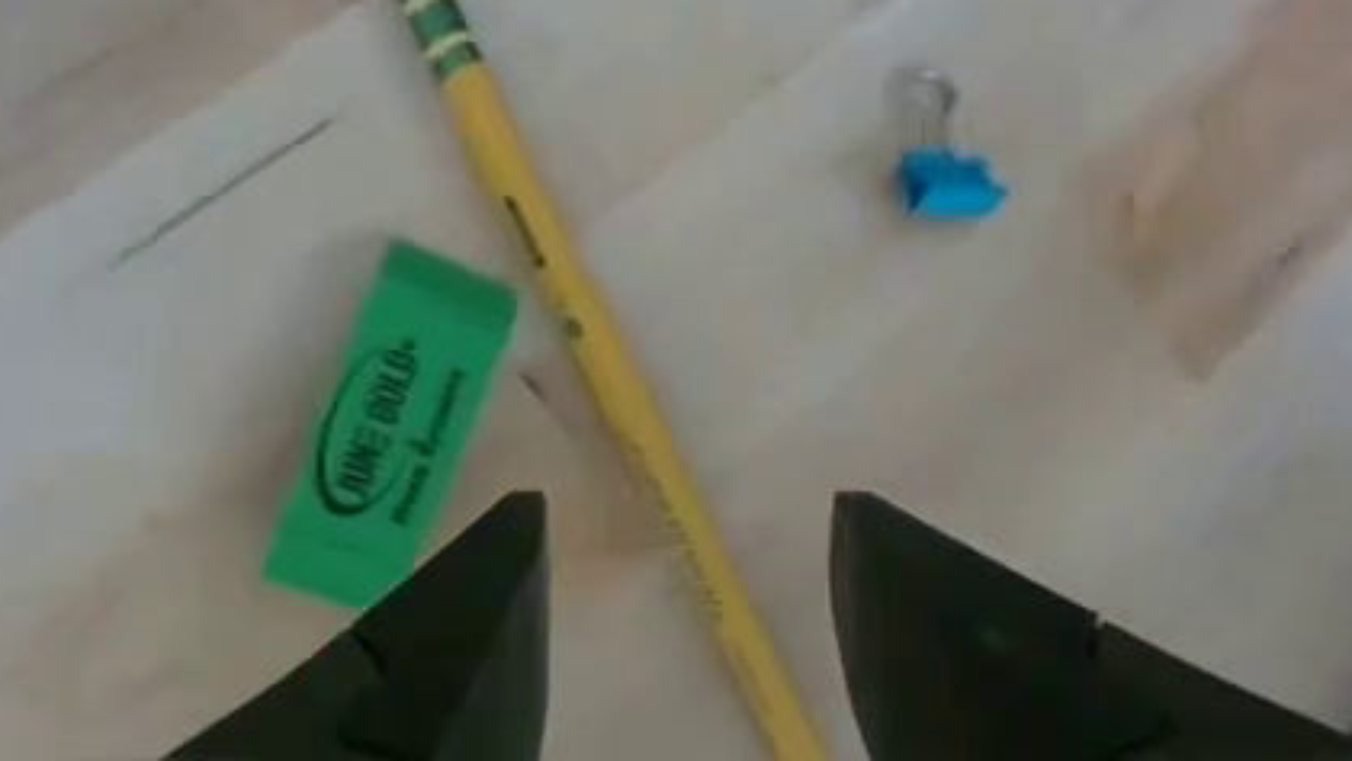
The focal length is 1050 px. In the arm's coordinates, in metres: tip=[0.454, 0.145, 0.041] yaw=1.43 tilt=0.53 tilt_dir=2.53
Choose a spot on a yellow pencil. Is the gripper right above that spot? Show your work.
Yellow pencil: pixel (608, 386)
Spot straight below the gripper: (610, 516)
Gap right in the picture ≈ -0.001 m
Gap up in the picture ≈ 0.019 m
Picture right, in the arm's axes = (cos(yaw), sin(yaw)) = (cos(1.43), sin(1.43)) = (0.140, 0.990)
Picture up, in the arm's axes = (-sin(yaw), cos(yaw)) = (-0.990, 0.140)
Move = gap right * picture right + gap up * picture up = -0.001 * (0.140, 0.990) + 0.019 * (-0.990, 0.140) = (-0.019, 0.002) m
Goal = tip + move = (0.454, 0.145) + (-0.019, 0.002) = (0.435, 0.147) m
Distance to move = sqrt((-0.019)^2 + 0.002^2) = 0.019 m
Lined up (within 0.02 m)? 0.019 < 0.02, so yes
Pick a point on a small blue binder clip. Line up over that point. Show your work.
Small blue binder clip: pixel (948, 178)
Spot straight below the gripper: (610, 516)
Gap right in the picture ≈ 0.052 m
Gap up in the picture ≈ 0.052 m
Picture right, in the arm's axes = (cos(yaw), sin(yaw)) = (cos(1.43), sin(1.43)) = (0.140, 0.990)
Picture up, in the arm's axes = (-sin(yaw), cos(yaw)) = (-0.990, 0.140)
Move = gap right * picture right + gap up * picture up = 0.052 * (0.140, 0.990) + 0.052 * (-0.990, 0.140) = (-0.044, 0.059) m
Goal = tip + move = (0.454, 0.145) + (-0.044, 0.059) = (0.410, 0.204) m
Distance to move = sqrt((-0.044)^2 + 0.059^2) = 0.074 m
Lined up already (within 0.02 m)? 0.074 >= 0.02, so no
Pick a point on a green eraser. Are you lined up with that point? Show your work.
Green eraser: pixel (390, 415)
Spot straight below the gripper: (610, 516)
Gap right in the picture ≈ -0.032 m
Gap up in the picture ≈ 0.014 m
Picture right, in the arm's axes = (cos(yaw), sin(yaw)) = (cos(1.43), sin(1.43)) = (0.140, 0.990)
Picture up, in the arm's axes = (-sin(yaw), cos(yaw)) = (-0.990, 0.140)
Move = gap right * picture right + gap up * picture up = -0.032 * (0.140, 0.990) + 0.014 * (-0.990, 0.140) = (-0.018, -0.030) m
Goal = tip + move = (0.454, 0.145) + (-0.018, -0.030) = (0.436, 0.115) m
Distance to move = sqrt((-0.018)^2 + (-0.030)^2) = 0.035 m
Lined up (within 0.02 m)? 0.035 >= 0.02, so no
